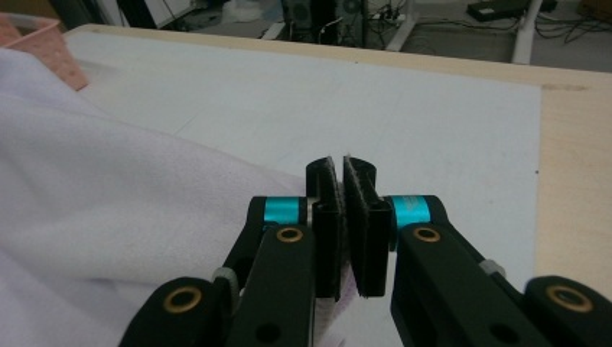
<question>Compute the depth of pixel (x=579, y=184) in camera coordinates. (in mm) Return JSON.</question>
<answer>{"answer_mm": 238}</answer>
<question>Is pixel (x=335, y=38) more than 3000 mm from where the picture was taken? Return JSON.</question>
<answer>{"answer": false}</answer>
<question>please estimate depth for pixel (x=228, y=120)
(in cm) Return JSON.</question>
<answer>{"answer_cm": 33.9}</answer>
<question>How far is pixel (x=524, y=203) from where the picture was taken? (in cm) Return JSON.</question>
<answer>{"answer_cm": 22.3}</answer>
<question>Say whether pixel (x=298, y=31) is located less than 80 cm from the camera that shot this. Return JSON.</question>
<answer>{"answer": false}</answer>
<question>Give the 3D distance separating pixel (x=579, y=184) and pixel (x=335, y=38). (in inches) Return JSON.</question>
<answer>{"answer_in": 64.4}</answer>
